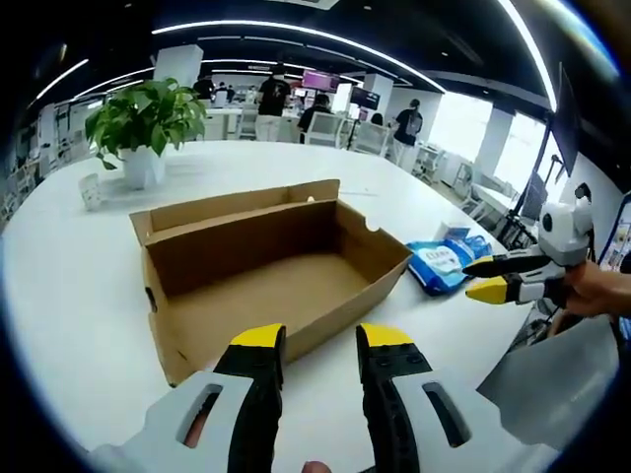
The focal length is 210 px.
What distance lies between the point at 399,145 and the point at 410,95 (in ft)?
11.465

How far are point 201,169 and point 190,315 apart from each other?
1.694 ft

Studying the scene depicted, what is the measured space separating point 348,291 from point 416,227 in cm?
33.2

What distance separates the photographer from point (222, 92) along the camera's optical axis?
3853 millimetres

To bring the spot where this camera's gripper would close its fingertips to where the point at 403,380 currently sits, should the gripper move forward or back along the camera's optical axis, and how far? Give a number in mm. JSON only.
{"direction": "back", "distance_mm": 70}

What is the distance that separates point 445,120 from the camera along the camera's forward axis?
4.232 meters

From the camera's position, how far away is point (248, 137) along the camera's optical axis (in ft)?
8.949

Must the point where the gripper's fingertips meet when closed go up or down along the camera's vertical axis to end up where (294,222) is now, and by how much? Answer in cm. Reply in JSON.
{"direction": "up", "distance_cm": 6.8}

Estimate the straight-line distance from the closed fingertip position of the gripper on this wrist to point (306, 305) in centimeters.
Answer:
14.3

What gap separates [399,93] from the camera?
5300 millimetres

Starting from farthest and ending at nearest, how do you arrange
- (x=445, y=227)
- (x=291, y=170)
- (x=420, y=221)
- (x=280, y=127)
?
(x=280, y=127) → (x=291, y=170) → (x=420, y=221) → (x=445, y=227)

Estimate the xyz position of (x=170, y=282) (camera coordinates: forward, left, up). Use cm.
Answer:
(20.2, 19.0, -5.9)

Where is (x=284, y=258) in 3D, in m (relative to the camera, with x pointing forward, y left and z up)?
(0.323, 0.061, -0.038)

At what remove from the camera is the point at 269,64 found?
4635 mm

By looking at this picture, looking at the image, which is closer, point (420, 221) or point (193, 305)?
point (193, 305)

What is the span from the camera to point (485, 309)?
30.5 cm

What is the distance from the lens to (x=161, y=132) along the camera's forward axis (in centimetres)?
30.5

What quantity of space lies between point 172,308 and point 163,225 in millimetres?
165

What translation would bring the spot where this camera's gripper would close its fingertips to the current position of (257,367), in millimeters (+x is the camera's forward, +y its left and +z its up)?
(-59, 23, -1)

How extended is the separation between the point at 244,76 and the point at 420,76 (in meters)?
5.115

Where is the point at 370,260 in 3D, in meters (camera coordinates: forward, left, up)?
(0.312, -0.071, -0.040)

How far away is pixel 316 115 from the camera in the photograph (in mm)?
2394

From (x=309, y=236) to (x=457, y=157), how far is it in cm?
528.5

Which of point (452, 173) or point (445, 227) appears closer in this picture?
point (445, 227)

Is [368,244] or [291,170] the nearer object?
[368,244]

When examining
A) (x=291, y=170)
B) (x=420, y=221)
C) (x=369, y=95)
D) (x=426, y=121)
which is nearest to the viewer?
(x=420, y=221)

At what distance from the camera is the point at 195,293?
22.9 centimetres
